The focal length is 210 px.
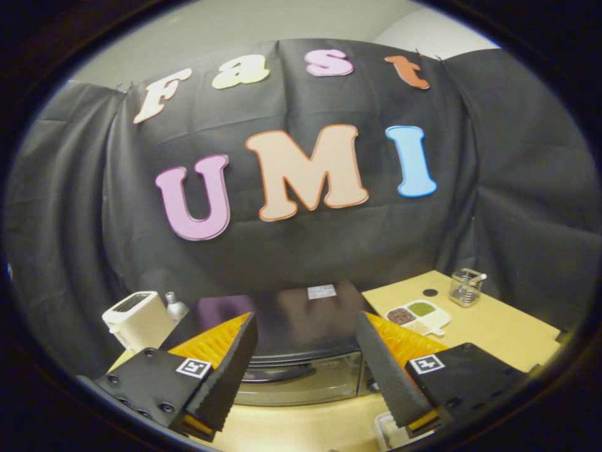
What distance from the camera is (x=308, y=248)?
2.155ft

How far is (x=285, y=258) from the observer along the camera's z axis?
0.66 m

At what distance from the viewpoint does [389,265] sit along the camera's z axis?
27.34 inches

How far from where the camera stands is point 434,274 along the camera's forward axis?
68.7 centimetres

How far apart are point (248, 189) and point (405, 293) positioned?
0.65m

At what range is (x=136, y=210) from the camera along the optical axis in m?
0.61

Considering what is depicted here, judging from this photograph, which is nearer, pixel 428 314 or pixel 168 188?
pixel 428 314

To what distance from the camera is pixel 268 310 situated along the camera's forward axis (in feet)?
1.01

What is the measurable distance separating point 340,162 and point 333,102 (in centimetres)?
27.3

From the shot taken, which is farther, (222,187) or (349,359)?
(222,187)

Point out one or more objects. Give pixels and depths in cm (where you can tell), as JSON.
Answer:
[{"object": "white toaster", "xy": [137, 319]}, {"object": "small bottle", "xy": [175, 306], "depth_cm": 48.0}, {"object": "small clear container", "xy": [389, 433]}, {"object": "toaster oven", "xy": [295, 351], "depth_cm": 19.4}]

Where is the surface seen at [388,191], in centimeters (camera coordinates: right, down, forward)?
(29.9, -14.0, 65.3)

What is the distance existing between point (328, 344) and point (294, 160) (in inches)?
22.10

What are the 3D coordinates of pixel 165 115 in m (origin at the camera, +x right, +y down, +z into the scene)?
(-0.548, -0.514, 0.572)

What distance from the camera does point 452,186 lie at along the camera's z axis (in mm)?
668

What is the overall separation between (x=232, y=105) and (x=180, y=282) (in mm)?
753

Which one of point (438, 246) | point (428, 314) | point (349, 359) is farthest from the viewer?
point (438, 246)

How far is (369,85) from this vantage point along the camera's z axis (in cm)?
59.5
